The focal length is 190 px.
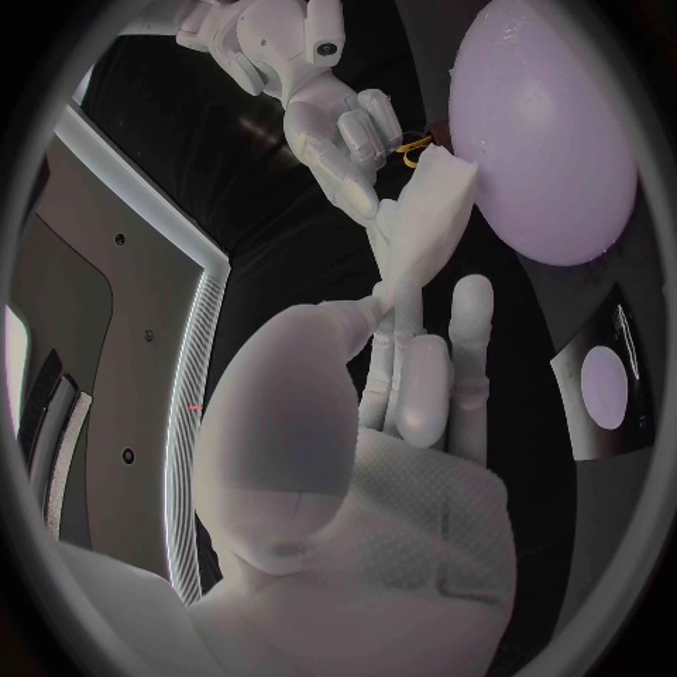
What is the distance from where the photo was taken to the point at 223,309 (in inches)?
52.53

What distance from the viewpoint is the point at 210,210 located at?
1117 mm

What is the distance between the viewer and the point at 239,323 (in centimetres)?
117.6

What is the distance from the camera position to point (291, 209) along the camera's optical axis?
45.12 inches

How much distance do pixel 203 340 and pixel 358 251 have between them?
117.7 cm

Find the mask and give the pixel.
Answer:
(423, 227)

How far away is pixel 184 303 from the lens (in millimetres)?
1090

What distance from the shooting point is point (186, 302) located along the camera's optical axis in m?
1.11

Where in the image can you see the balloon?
[542, 141]

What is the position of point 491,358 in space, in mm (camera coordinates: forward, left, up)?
(495, -473, -47)

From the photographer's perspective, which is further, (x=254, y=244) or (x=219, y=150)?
(x=254, y=244)

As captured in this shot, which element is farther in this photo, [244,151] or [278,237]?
[278,237]

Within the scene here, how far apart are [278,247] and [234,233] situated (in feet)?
1.63

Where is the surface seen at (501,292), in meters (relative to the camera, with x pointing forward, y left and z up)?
(0.499, -0.532, 0.126)

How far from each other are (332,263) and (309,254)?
171 millimetres

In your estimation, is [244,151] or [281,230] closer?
[244,151]

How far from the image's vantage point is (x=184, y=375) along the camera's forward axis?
1045mm

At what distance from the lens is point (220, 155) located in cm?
83.2

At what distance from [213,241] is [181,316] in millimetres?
574
